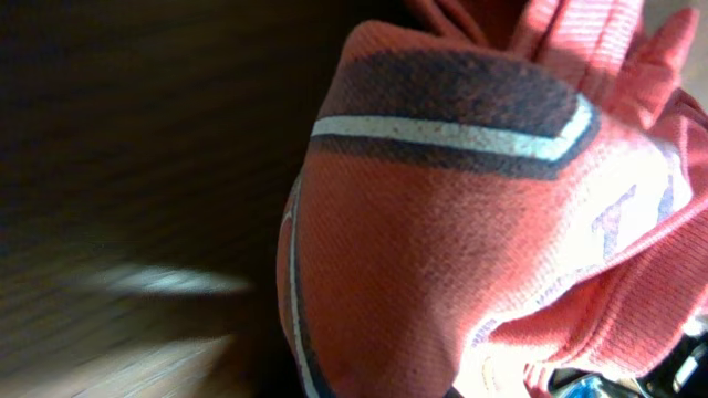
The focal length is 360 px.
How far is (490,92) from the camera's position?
0.206 feet

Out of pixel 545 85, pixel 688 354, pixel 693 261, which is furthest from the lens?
pixel 688 354

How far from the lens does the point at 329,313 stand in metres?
0.071

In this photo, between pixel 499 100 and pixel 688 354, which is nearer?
pixel 499 100

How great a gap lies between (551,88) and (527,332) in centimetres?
5.8

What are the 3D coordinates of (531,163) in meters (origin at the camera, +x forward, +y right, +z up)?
(0.064, 0.031, 0.007)

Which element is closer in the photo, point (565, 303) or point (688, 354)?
point (565, 303)

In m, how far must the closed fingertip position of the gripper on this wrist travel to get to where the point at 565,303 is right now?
0.054

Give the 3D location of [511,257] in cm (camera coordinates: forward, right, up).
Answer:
(6.5, 2.8, -1.0)

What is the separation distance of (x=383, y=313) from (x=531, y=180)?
3.7 centimetres

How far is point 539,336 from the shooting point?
0.088 m

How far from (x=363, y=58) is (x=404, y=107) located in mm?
12

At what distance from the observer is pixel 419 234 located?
67 millimetres

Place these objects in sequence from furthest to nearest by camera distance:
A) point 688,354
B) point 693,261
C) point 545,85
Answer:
1. point 688,354
2. point 693,261
3. point 545,85

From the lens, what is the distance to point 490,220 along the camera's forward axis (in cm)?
6.5

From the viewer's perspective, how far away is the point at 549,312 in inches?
3.48

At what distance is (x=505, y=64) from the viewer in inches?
2.44

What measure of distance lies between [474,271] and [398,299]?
0.59 inches

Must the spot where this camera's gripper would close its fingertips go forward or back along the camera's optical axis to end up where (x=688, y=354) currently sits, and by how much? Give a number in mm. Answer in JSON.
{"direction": "forward", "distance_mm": 210}

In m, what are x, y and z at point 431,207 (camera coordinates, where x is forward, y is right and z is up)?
(0.066, 0.014, -0.001)

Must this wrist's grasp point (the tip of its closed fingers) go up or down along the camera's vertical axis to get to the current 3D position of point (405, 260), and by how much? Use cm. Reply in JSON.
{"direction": "up", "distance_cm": 2.2}

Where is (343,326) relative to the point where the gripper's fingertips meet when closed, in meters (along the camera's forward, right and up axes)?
(-0.025, -0.002, 0.009)

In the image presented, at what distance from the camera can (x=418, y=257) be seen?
2.64 inches

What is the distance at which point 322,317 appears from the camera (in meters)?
0.072
